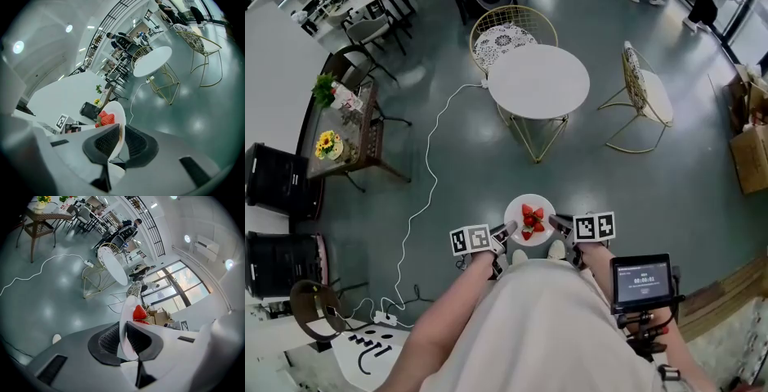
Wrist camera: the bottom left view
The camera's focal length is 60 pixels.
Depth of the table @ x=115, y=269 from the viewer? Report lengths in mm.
approx. 659 mm
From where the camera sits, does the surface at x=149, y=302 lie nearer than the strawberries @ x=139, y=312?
no
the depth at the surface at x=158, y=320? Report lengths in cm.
approx. 219.3 cm
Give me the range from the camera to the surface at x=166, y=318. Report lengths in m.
approx. 2.016 m
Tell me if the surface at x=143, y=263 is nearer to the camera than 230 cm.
no
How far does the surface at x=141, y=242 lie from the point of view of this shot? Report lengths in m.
approx. 4.364 m
